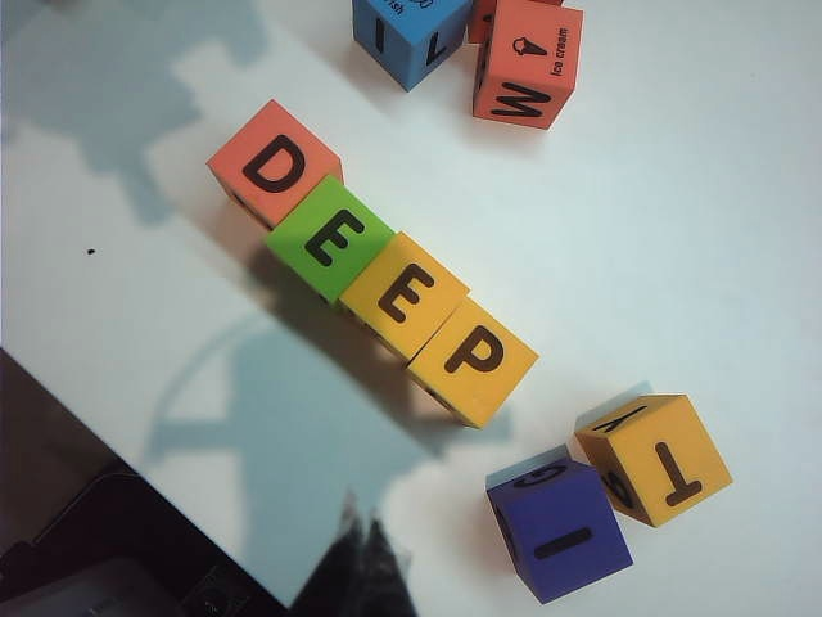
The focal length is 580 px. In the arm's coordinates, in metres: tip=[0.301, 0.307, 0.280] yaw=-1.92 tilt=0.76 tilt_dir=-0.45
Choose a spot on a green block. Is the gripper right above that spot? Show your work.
Green block: at (329, 237)
Spot straight below the gripper: (365, 458)
Error right in the image ≈ -0.024 m
Error up in the image ≈ 0.116 m
Image right, in the arm's axes = (cos(yaw), sin(yaw)) = (cos(-1.92), sin(-1.92)) = (-0.342, -0.940)
Image up, in the arm's axes = (-sin(yaw), cos(yaw)) = (0.940, -0.342)
Move = error right * image right + error up * image up = -0.024 * (-0.342, -0.940) + 0.116 * (0.940, -0.342) = (0.117, -0.017) m
Goal = tip + move = (0.301, 0.307) + (0.117, -0.017) = (0.418, 0.290) m
Length of the move = sqrt(0.117^2 + (-0.017)^2) = 0.118 m
Lined up (within 0.02 m)? 0.118 >= 0.02, so no
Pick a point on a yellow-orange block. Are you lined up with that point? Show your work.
Yellow-orange block: at (651, 450)
Spot straight below the gripper: (365, 458)
Error right in the image ≈ 0.147 m
Error up in the image ≈ 0.010 m
Image right, in the arm's axes = (cos(yaw), sin(yaw)) = (cos(-1.92), sin(-1.92)) = (-0.342, -0.940)
Image up, in the arm's axes = (-sin(yaw), cos(yaw)) = (0.940, -0.342)
Move = error right * image right + error up * image up = 0.147 * (-0.342, -0.940) + 0.010 * (0.940, -0.342) = (-0.041, -0.142) m
Goal = tip + move = (0.301, 0.307) + (-0.041, -0.142) = (0.260, 0.165) m
Length of the move = sqrt((-0.041)^2 + (-0.142)^2) = 0.148 m
Lined up (within 0.02 m)? 0.148 >= 0.02, so no
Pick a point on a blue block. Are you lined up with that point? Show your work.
Blue block: at (555, 514)
Spot straight below the gripper: (365, 458)
Error right in the image ≈ 0.096 m
Error up in the image ≈ -0.023 m
Image right, in the arm's axes = (cos(yaw), sin(yaw)) = (cos(-1.92), sin(-1.92)) = (-0.342, -0.940)
Image up, in the arm's axes = (-sin(yaw), cos(yaw)) = (0.940, -0.342)
Move = error right * image right + error up * image up = 0.096 * (-0.342, -0.940) + (-0.023) * (0.940, -0.342) = (-0.054, -0.082) m
Goal = tip + move = (0.301, 0.307) + (-0.054, -0.082) = (0.247, 0.225) m
Length of the move = sqrt((-0.054)^2 + (-0.082)^2) = 0.098 m
Lined up (within 0.02 m)? 0.098 >= 0.02, so no
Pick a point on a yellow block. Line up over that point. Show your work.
Yellow block: at (472, 363)
Spot straight below the gripper: (365, 458)
Error right in the image ≈ 0.052 m
Error up in the image ≈ 0.052 m
Image right, in the arm's axes = (cos(yaw), sin(yaw)) = (cos(-1.92), sin(-1.92)) = (-0.342, -0.940)
Image up, in the arm's axes = (-sin(yaw), cos(yaw)) = (0.940, -0.342)
Move = error right * image right + error up * image up = 0.052 * (-0.342, -0.940) + 0.052 * (0.940, -0.342) = (0.031, -0.067) m
Goal = tip + move = (0.301, 0.307) + (0.031, -0.067) = (0.332, 0.240) m
Length of the move = sqrt(0.031^2 + (-0.067)^2) = 0.074 m
Lined up already (within 0.02 m)? 0.074 >= 0.02, so no
